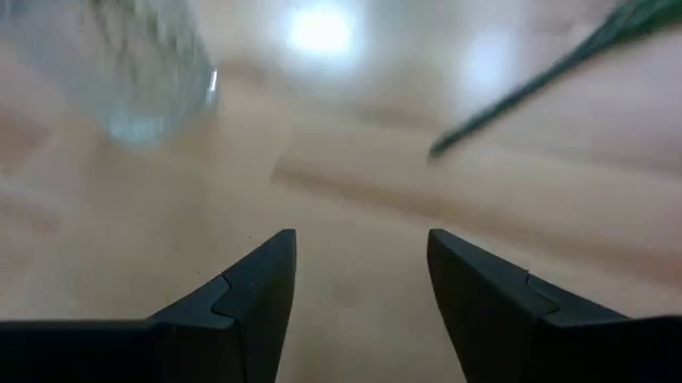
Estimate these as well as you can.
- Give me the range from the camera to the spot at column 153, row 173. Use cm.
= 16.1
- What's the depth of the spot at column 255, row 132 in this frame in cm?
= 16.7
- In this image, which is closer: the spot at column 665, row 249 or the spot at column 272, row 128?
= spot at column 665, row 249
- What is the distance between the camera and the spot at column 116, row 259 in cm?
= 14.0
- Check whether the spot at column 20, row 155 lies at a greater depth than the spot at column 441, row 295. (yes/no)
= yes
